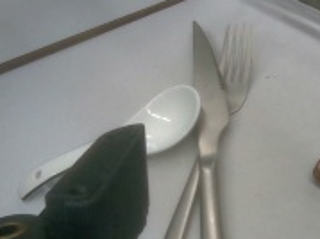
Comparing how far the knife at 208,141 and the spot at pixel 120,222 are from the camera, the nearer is the spot at pixel 120,222.
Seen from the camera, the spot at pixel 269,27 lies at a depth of 284 mm.
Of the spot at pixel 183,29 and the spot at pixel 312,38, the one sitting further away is the spot at pixel 183,29.
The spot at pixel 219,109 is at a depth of 249 mm.
